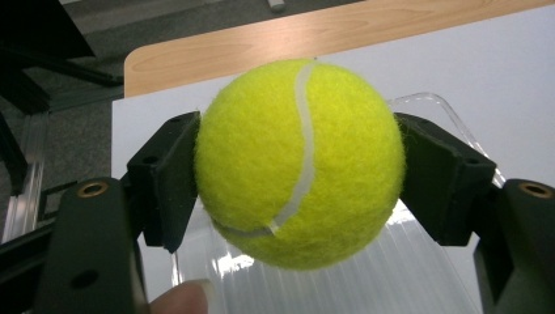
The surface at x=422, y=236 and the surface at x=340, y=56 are 186 mm apart.
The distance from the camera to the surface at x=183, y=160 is 89 mm.
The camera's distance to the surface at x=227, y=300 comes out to 175 mm.
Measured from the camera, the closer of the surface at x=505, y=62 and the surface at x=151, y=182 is the surface at x=151, y=182.
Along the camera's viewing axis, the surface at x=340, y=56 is 288 mm out.
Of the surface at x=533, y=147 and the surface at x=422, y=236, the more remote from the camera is the surface at x=533, y=147.
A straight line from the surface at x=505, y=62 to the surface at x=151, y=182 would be 341 mm long.
